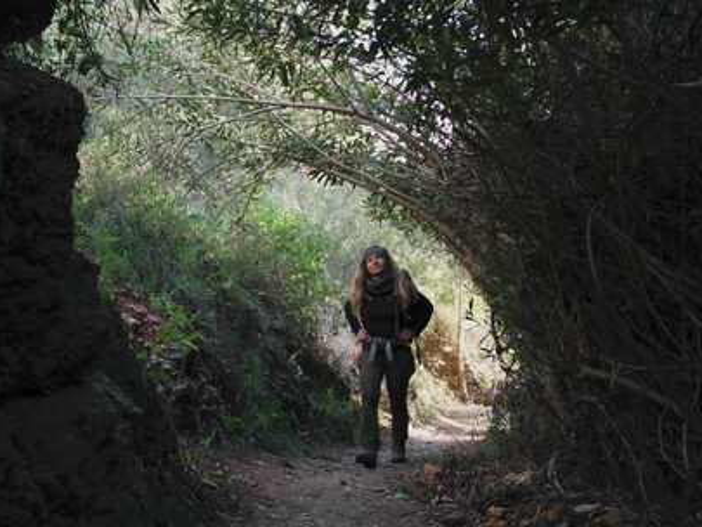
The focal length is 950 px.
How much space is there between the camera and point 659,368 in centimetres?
260

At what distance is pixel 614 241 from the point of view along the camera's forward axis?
10.2 ft

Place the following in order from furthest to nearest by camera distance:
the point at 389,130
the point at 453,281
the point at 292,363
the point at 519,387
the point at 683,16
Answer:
the point at 453,281, the point at 292,363, the point at 389,130, the point at 519,387, the point at 683,16

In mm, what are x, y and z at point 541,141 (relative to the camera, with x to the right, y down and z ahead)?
(758, -488, 3845)

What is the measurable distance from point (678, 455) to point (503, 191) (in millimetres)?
1593

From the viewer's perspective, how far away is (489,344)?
17632mm

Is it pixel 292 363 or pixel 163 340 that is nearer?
pixel 163 340

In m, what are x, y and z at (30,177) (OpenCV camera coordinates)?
(-1.06, -0.28, 3.05)

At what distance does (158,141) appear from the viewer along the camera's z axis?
34.0 ft

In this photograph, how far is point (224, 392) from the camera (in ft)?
27.1

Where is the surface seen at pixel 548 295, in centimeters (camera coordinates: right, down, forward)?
(91, 15, 446)

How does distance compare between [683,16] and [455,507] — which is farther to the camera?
[455,507]

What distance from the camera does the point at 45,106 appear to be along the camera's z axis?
3159mm

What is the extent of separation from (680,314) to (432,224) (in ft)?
14.4

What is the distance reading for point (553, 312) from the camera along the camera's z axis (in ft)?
14.1

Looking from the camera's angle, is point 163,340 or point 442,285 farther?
point 442,285

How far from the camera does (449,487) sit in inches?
256

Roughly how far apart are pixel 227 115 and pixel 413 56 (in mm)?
5189

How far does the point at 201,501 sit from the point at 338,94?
3.49 m

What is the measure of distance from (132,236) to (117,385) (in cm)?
622

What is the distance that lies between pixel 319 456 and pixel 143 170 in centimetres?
428

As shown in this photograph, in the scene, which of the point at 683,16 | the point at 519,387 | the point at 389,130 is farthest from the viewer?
the point at 389,130

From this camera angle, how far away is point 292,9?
5.35m
